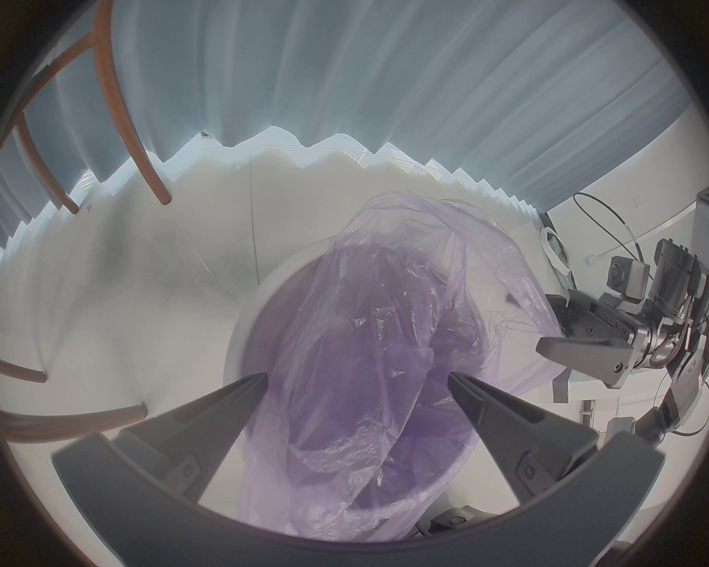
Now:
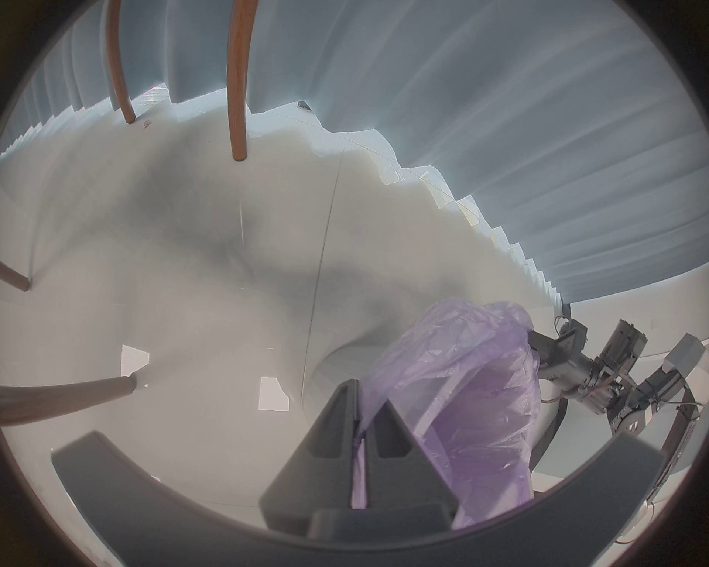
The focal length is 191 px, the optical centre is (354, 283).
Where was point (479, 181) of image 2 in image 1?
[386, 127]
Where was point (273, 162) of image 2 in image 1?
[194, 193]
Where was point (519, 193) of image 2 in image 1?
[433, 121]
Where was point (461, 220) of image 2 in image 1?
[391, 169]
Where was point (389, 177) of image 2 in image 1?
[303, 159]
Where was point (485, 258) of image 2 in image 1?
[429, 195]
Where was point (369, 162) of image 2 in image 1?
[278, 155]
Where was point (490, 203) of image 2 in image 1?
[412, 143]
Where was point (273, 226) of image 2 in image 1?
[208, 243]
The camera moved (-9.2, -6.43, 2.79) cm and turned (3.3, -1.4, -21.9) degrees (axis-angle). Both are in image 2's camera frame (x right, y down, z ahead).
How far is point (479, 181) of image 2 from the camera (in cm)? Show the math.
Same point in image 1: (386, 127)
Lens distortion: too large to triangulate
Depth ~ 42.4 cm
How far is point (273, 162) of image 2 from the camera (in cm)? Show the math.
Same point in image 1: (194, 193)
Lens distortion: too large to triangulate
Depth ~ 31.1 cm
